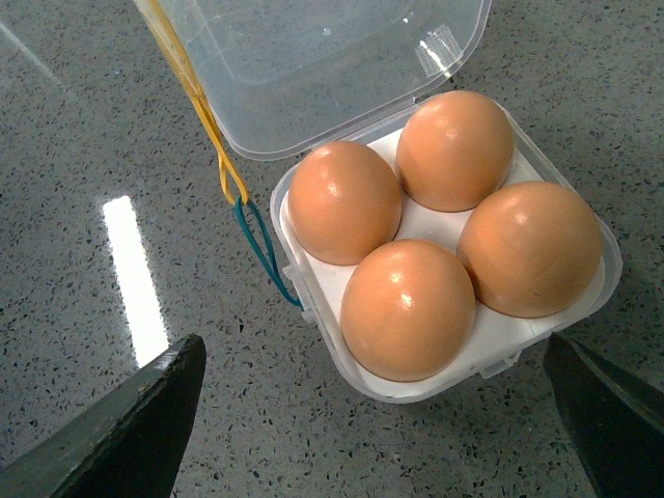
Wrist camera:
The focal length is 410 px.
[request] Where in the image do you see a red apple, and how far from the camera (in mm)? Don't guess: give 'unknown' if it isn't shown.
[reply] unknown
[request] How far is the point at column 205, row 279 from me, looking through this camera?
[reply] The camera's distance to the point at column 205, row 279 comes out to 198 millimeters.
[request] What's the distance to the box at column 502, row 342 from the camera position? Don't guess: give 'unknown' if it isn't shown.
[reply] The distance from the camera to the box at column 502, row 342 is 134 millimeters.
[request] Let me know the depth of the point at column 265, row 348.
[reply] By my estimate, the point at column 265, row 348 is 180 millimeters from the camera.
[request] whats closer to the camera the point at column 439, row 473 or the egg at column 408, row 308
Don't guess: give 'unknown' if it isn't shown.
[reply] Between the point at column 439, row 473 and the egg at column 408, row 308, the one that comes first in depth is the egg at column 408, row 308.
